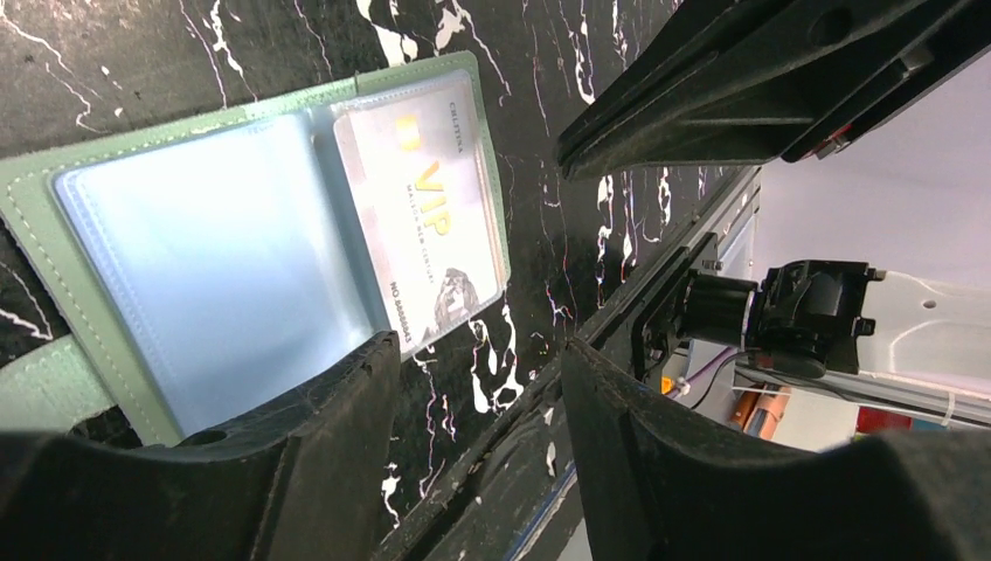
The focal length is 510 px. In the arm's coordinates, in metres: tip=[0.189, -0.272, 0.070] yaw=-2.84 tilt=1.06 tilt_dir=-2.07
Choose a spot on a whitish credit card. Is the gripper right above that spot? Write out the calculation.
Whitish credit card: pixel (407, 139)
Where the gripper would land: (379, 318)
Gap right in the image ≈ 0.012 m
Gap up in the image ≈ 0.060 m
Image right, in the arm's axes = (cos(yaw), sin(yaw)) = (cos(-2.84), sin(-2.84)) = (-0.955, -0.297)
Image up, in the arm's axes = (-sin(yaw), cos(yaw)) = (0.297, -0.955)
Move = gap right · image right + gap up · image up = 0.012 · (-0.955, -0.297) + 0.060 · (0.297, -0.955) = (0.006, -0.061) m
Goal = tip + move = (0.189, -0.272) + (0.006, -0.061) = (0.195, -0.333) m
Distance to move = √(0.006² + (-0.061)²) = 0.061 m
Lined up (within 0.02 m)? 0.061 ≥ 0.02, so no
